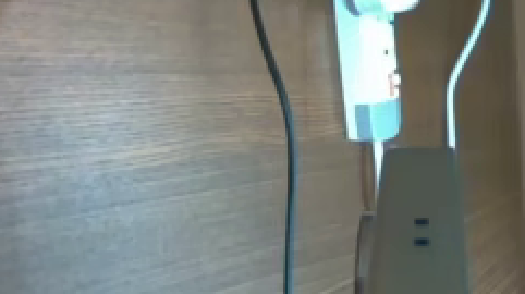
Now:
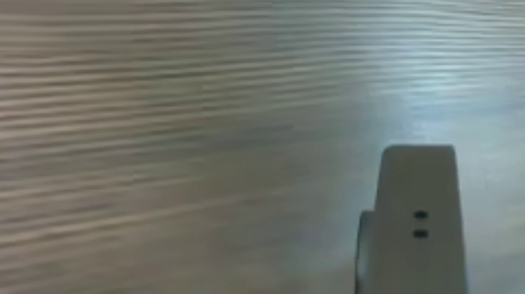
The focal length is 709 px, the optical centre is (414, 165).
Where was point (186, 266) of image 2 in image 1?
out of view
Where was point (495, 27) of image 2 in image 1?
out of view
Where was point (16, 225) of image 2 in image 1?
out of view
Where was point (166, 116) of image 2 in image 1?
out of view
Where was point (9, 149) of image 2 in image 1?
out of view
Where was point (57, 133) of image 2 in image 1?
out of view
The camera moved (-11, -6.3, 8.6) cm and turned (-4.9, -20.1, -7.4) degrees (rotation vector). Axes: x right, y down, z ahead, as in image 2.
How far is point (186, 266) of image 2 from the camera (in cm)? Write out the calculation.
In image 1: out of view, so can't triangulate
Estimated depth: about 18.1 cm
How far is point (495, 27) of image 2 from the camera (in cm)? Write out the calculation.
In image 1: out of view, so can't triangulate
Estimated depth: about 24.5 cm
